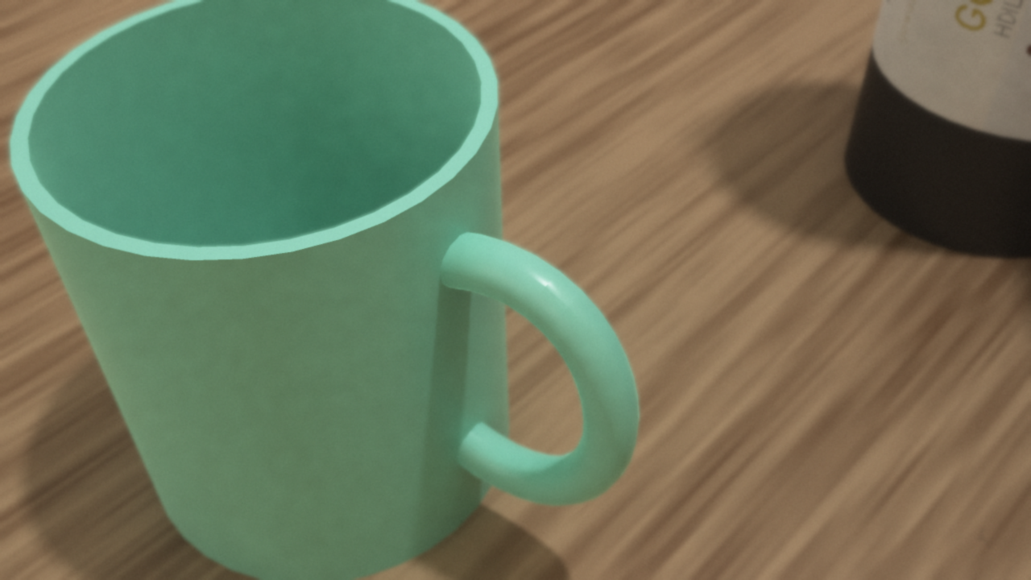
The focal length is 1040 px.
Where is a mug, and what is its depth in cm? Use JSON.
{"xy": [323, 336], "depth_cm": 17.0}
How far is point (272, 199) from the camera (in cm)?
24.9
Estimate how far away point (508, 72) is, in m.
0.36
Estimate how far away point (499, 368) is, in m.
0.22
